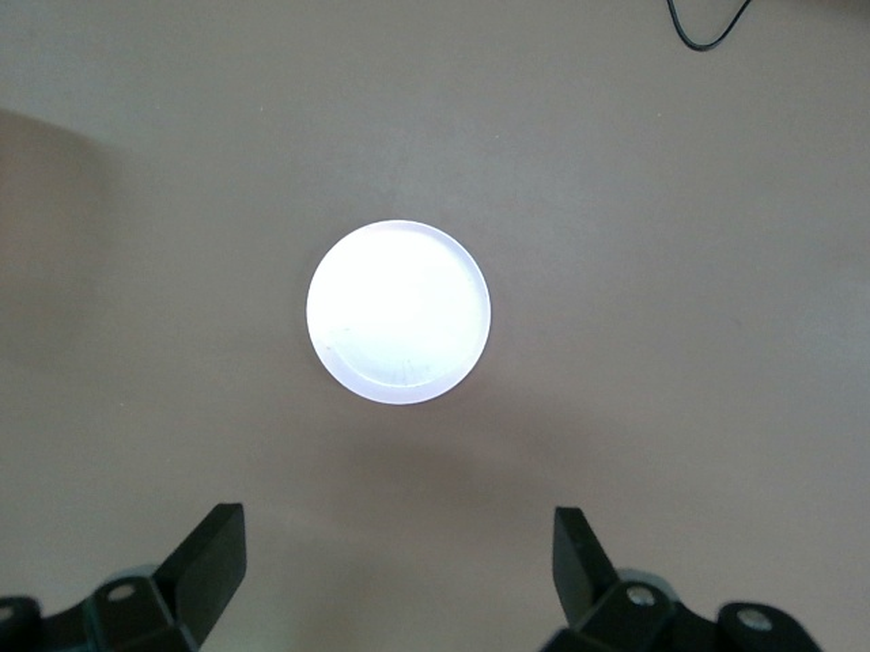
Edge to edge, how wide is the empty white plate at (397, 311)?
About 18.6 centimetres.
